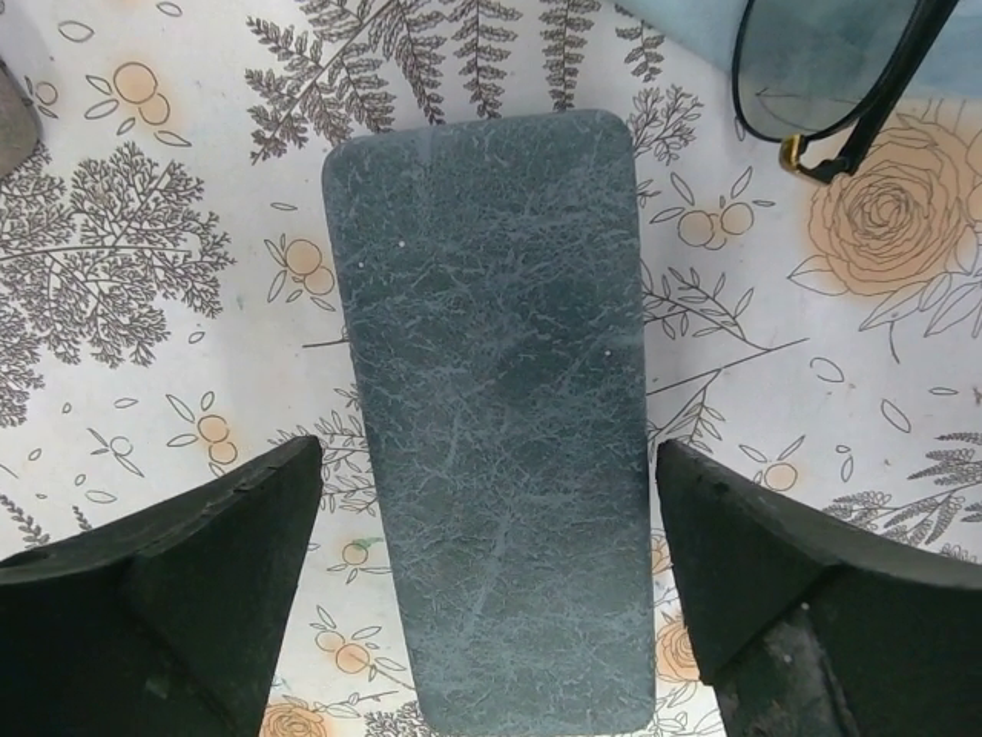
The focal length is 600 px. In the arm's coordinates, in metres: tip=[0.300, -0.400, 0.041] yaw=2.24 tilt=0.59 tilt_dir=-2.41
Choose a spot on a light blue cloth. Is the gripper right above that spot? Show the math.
Light blue cloth: at (703, 26)
Going straight down, the gripper lands at: (485, 451)
Gap right in the picture ≈ 0.049 m
Gap up in the picture ≈ 0.101 m
Picture right, in the arm's axes = (cos(yaw), sin(yaw)) = (cos(2.24), sin(2.24)) = (-0.620, 0.784)
Picture up, in the arm's axes = (-sin(yaw), cos(yaw)) = (-0.784, -0.620)
Move = gap right · picture right + gap up · picture up = 0.049 · (-0.620, 0.784) + 0.101 · (-0.784, -0.620) = (-0.110, -0.024) m
Goal = tip + move = (0.300, -0.400) + (-0.110, -0.024) = (0.190, -0.424) m
Distance to move = √((-0.110)² + (-0.024)²) = 0.113 m
Lined up (within 0.02 m)? 0.113 ≥ 0.02, so no
